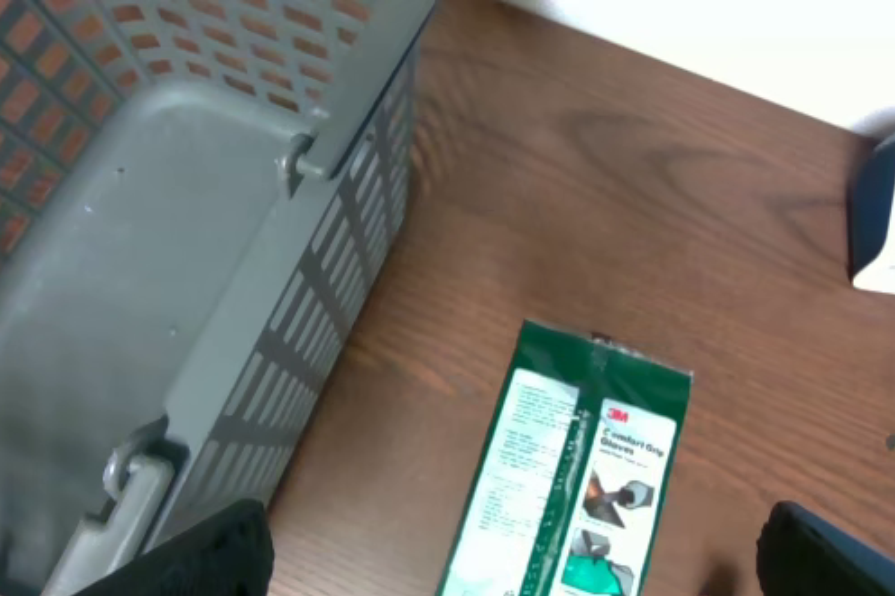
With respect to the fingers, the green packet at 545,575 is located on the right.
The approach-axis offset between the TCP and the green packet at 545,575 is 21.6 cm.
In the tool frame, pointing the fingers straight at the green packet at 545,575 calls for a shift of 2.4 cm to the right and 26.0 cm down.
